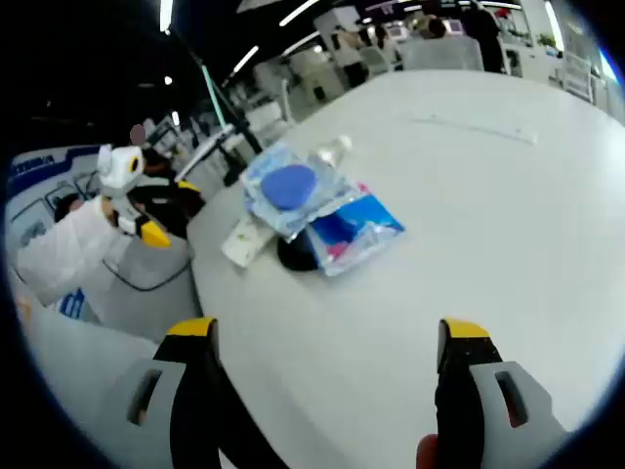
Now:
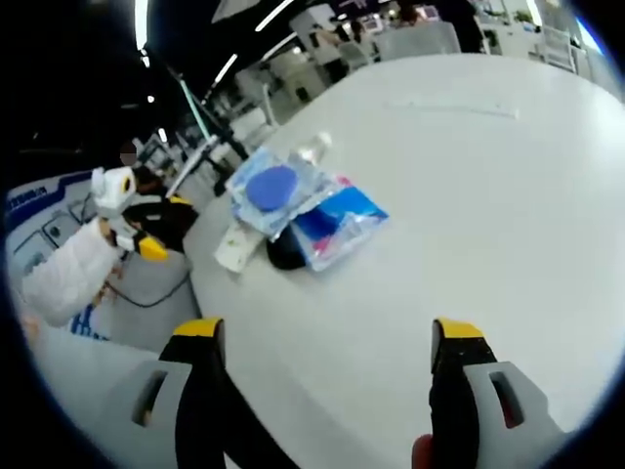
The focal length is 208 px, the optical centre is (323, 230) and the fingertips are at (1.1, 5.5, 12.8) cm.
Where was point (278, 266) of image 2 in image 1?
[288, 266]
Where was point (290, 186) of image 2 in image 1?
[309, 186]
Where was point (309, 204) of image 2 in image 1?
[328, 208]
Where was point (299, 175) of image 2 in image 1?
[318, 176]
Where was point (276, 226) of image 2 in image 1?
[293, 226]
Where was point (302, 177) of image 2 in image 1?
[321, 179]
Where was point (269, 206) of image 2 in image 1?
[285, 205]
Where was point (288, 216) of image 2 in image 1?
[306, 218]
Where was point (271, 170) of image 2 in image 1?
[290, 168]
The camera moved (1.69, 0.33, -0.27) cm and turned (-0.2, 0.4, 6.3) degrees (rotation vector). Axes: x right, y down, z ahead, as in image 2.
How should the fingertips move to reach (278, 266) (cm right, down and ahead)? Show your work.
In image 1: (288, 266)
Lens distortion: small
Corrected for the turn = (288, 266) rotated by (0.2, -0.4, -6.3) degrees = (291, 269)
Disparity in x = 291 − 278 = 13 px
Pixels from centre = 291 − 323 = -32 px
Depth = (focal length × move right − pixels from centre × move ahead) ÷ disparity = (208 × 1.69 − (-32) × (-0.27)) ÷ 13 = (351.52 − 8.64) ÷ 13 = 342.88 ÷ 13 = 26.4 cm
Right of the camera ≈ -5.8 cm
Down from the camera ≈ 4.7 cm
Offset = (right, down, depth) − fingertips = (-5.8, 4.7, 26.4) − (1.1, 5.5, 12.8) = (-6.9, -0.8, 13.6) cm
Would closing now pinch that exact spot? no
